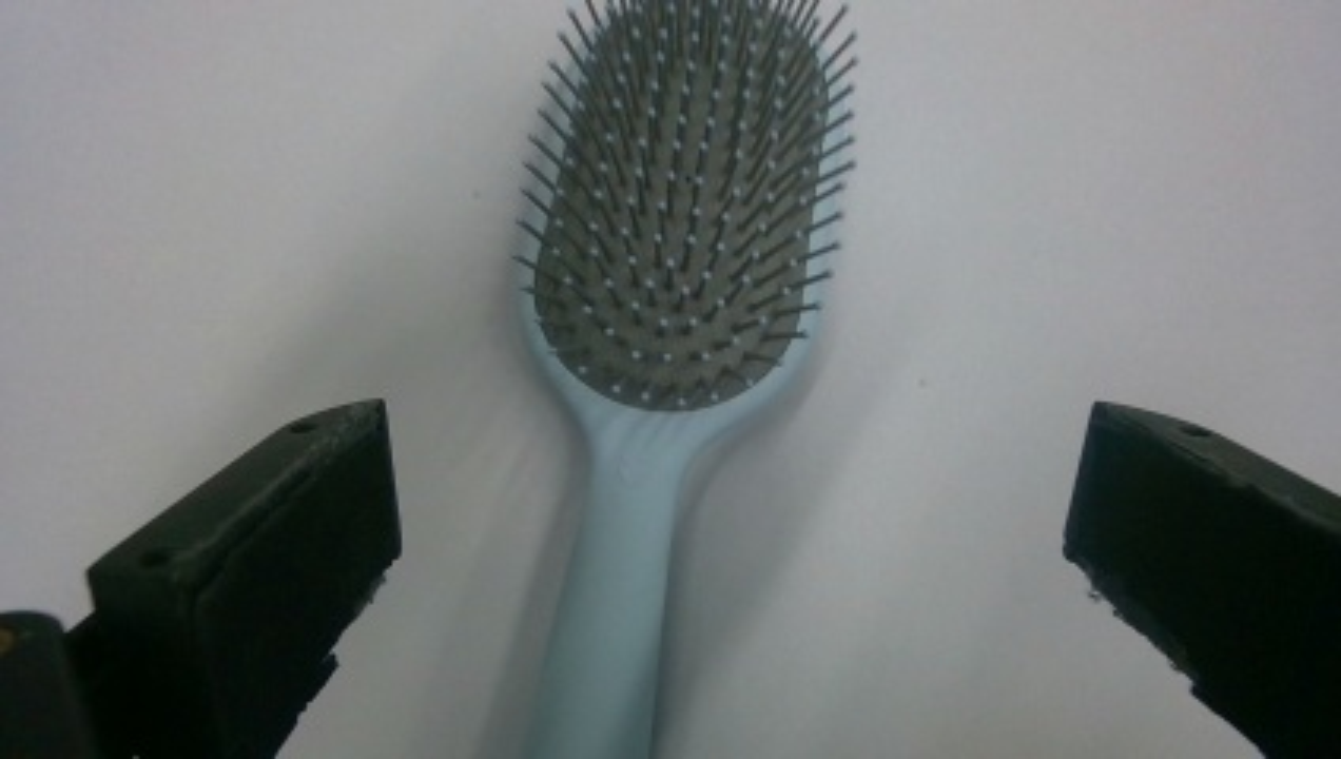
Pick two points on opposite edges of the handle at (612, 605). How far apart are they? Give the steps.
Actual span ≈ 2.3 cm
Opposite edges: (560, 599), (663, 612)
Span in pixels = sqrt((663 - 560)^2 + (612 - 599)^2) = 104 px
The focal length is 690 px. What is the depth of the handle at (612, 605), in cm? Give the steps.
Distance = focal length * actual span / span in pixels = 690 * 2.3 / 104 = 15.3 cm
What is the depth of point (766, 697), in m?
0.160
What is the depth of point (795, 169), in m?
0.158
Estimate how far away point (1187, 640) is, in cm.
7.4
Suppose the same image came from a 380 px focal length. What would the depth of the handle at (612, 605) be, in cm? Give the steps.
Distance = focal length * actual span / span in pixels = 380 * 2.3 / 104 = 8.4 cm
